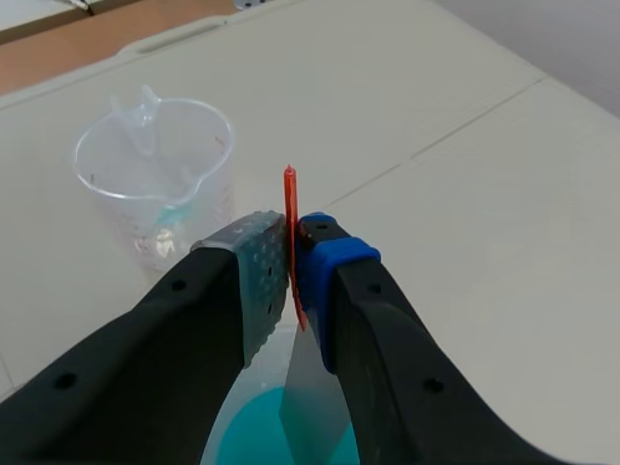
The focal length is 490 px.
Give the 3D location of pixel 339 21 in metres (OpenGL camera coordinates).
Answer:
(0.032, 0.231, -0.526)

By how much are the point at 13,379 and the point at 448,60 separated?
45.7 centimetres

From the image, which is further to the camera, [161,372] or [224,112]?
[224,112]

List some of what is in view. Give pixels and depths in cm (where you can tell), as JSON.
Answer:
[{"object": "blue solution", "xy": [250, 461], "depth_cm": 26.3}, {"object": "clear cup", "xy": [155, 180]}, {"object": "plate", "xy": [309, 403]}]

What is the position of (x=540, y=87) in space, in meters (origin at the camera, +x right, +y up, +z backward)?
(0.230, 0.144, -0.467)

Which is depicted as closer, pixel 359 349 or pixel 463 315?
pixel 359 349

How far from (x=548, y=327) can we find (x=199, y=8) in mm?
864

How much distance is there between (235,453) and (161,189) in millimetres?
194

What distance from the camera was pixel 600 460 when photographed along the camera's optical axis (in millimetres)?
274

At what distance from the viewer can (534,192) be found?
39.0 centimetres

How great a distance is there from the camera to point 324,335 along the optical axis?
0.106 m

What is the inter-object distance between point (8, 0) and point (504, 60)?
0.897 metres

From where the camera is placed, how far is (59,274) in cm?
34.3

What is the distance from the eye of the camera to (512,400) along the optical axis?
0.295 m

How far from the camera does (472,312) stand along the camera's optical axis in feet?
1.078

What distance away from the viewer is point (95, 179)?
0.302 metres

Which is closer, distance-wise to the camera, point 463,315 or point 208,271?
point 208,271

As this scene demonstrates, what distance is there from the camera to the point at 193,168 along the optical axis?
1.103ft
